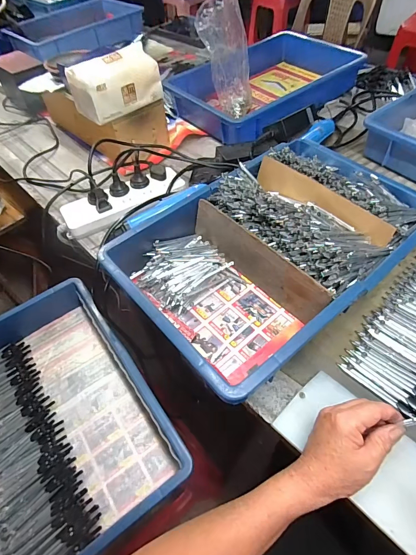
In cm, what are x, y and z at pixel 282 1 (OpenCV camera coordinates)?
(41.5, -152.7, 184.4)

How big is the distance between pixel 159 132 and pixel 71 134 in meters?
0.250

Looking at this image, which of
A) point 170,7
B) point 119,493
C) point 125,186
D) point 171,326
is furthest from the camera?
point 170,7

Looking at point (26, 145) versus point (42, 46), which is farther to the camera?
point (42, 46)

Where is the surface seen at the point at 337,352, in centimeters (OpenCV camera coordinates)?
(17.1, 9.9, 42.5)

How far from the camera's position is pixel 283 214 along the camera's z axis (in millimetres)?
461

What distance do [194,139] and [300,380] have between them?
1.923 feet

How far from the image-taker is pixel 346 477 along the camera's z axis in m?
0.284

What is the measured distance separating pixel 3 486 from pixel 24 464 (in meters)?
0.036

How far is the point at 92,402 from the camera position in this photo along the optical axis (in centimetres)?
56.4

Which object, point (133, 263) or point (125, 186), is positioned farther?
point (125, 186)

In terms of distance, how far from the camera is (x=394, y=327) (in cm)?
42.7

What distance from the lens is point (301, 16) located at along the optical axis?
1.337m

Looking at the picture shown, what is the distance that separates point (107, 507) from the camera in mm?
466

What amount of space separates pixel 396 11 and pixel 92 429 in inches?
97.08

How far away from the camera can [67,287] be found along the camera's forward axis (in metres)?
0.644

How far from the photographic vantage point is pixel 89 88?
572mm

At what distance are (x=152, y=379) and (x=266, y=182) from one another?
543 millimetres

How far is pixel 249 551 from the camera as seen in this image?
27.6 cm

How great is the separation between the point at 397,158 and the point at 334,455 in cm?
55.1

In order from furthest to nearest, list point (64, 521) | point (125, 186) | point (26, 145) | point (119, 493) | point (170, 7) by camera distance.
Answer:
1. point (170, 7)
2. point (26, 145)
3. point (125, 186)
4. point (119, 493)
5. point (64, 521)

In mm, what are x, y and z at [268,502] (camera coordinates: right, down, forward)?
(55, 204, 289)
